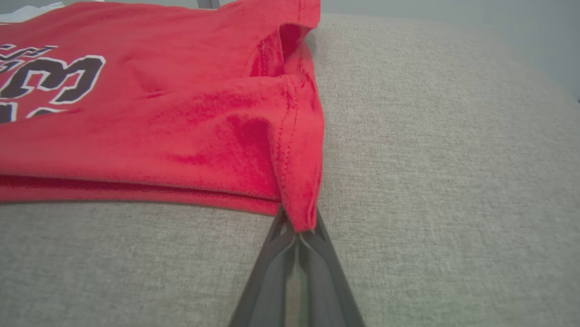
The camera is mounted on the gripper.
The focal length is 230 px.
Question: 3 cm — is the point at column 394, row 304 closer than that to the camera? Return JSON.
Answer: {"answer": false}

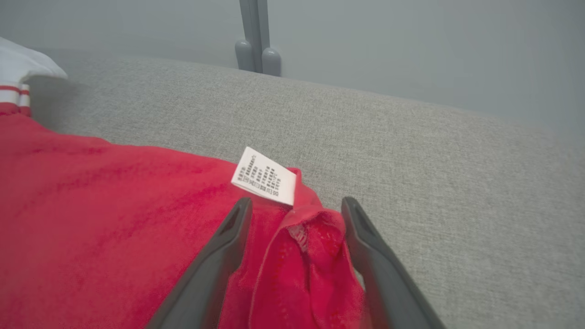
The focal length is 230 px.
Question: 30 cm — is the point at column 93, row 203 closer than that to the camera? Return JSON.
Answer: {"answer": true}

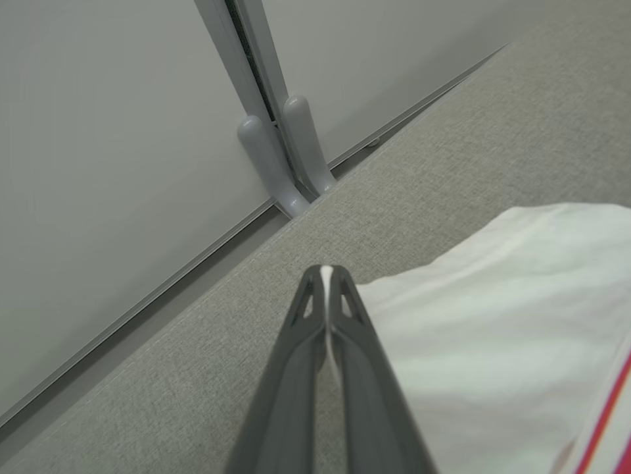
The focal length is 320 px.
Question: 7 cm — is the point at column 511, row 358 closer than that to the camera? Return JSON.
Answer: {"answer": false}

